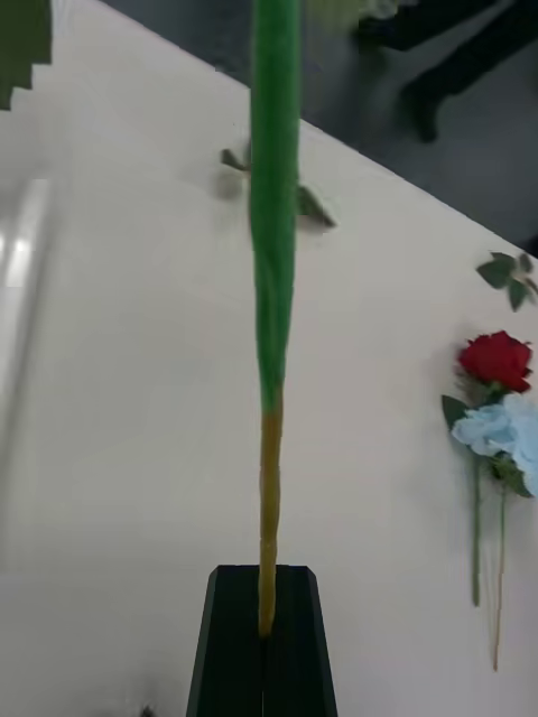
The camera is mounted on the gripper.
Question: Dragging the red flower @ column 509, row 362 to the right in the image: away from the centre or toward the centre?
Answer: Away from the centre.

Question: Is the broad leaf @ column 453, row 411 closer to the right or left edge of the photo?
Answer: Right.

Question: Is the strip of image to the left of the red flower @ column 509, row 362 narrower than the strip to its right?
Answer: No.

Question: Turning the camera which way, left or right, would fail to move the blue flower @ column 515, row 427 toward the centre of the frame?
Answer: Left.

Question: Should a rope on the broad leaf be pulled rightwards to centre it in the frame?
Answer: No.

